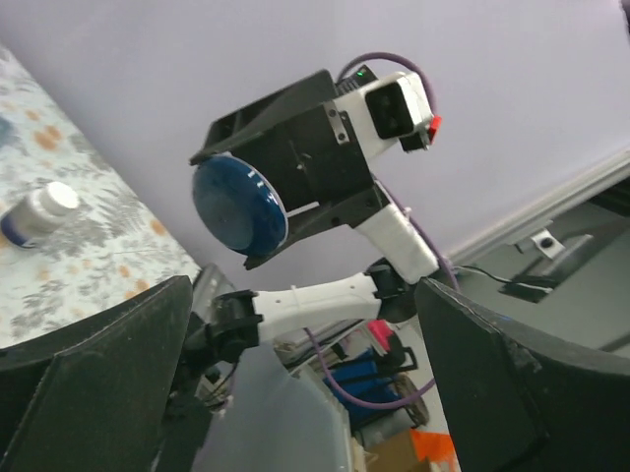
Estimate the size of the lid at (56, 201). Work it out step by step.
Actual size ≈ 3.8 cm
Edge pixels: (47, 210), (70, 188)
Size in pixels = √((70 − 47)² + (210 − 188)²) = 32 px
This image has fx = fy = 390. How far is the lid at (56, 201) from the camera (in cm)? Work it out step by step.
Depth = focal length × actual size ÷ size in pixels = 390 × 3.8 ÷ 32 = 46.3 cm
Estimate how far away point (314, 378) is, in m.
1.024
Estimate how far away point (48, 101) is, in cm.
68.9
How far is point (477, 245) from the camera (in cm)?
83.6
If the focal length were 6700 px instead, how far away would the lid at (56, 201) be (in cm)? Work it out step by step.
Depth = focal length × actual size ÷ size in pixels = 6700 × 3.8 ÷ 32 = 795.6 cm
